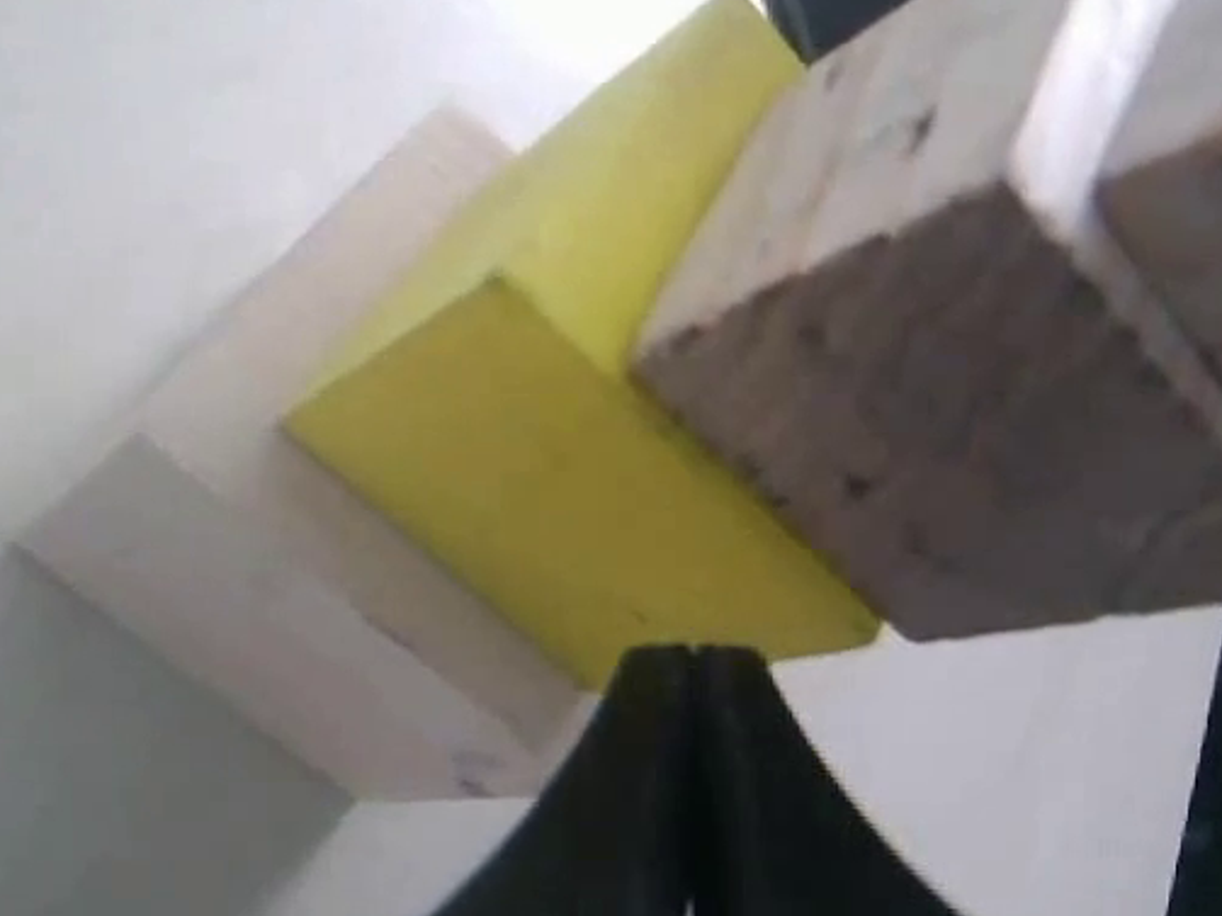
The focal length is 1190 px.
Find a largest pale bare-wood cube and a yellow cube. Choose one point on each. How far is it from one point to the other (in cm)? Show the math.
Largest pale bare-wood cube: pixel (902, 326), depth ≈ 10.5 cm
Yellow cube: pixel (477, 409), depth ≈ 13.9 cm
Offset across the image ≈ 4.4 cm
Depth offset = 13.9 − 10.5 = 3.4 cm
Total distance = √(offset across the image² + depth offset²) = √(4.4² + 3.4²) = 5.6 cm
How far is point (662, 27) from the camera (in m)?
0.341
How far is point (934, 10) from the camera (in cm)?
12.9
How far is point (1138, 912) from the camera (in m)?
0.380
